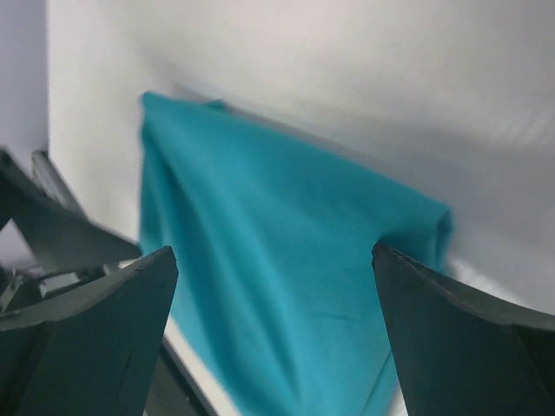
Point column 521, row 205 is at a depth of 13 centimeters.
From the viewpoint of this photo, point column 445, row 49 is 14 centimeters away.
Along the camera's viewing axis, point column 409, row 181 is 16 centimeters out.
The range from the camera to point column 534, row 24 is 12 centimeters.
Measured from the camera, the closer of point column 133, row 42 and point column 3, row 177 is point column 3, row 177.
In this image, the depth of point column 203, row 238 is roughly 25 centimeters.
